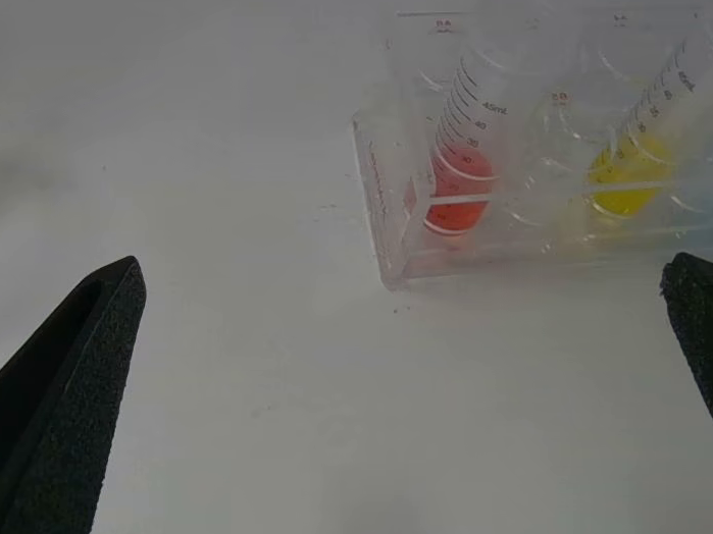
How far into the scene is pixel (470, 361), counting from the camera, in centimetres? 27.7 centimetres
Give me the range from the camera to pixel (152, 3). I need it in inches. 13.3 inches
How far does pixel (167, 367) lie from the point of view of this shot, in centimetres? 26.1 centimetres
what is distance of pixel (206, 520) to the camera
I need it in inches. 9.4 inches
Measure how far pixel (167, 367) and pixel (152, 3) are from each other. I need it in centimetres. 19.1 centimetres
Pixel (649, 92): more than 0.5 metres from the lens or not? No
